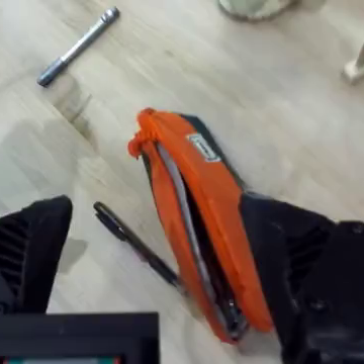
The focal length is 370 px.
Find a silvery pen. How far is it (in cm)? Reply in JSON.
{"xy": [78, 47], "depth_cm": 48.5}
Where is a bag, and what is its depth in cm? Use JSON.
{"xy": [194, 218], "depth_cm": 30.3}
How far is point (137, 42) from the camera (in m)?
0.463
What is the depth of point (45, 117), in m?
0.492
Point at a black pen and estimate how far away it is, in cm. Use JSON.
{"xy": [132, 242], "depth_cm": 41.1}
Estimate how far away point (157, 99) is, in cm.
44.0
